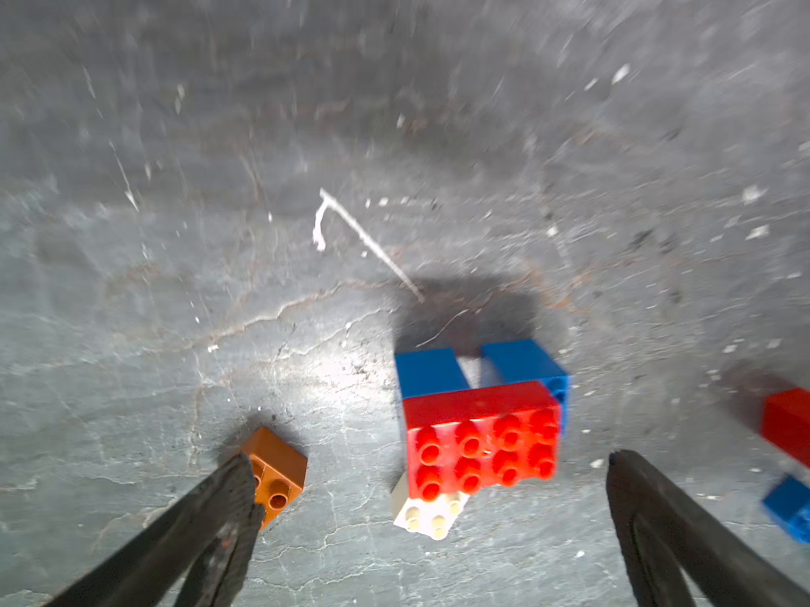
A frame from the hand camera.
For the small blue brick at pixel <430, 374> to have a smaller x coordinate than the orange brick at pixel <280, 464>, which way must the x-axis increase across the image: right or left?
left
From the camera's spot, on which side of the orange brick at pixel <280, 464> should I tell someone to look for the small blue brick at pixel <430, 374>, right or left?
right
